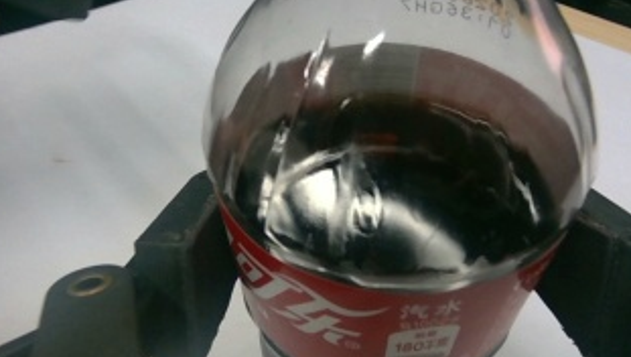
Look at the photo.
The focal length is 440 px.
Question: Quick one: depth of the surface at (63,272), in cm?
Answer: About 23.1 cm.

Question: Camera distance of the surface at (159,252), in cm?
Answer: About 6.9 cm.

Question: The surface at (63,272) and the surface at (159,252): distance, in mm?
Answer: About 195 mm.

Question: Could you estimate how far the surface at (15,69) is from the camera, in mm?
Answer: About 363 mm.

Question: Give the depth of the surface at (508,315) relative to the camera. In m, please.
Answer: About 0.071 m.

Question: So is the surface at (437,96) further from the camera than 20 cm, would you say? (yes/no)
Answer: No.

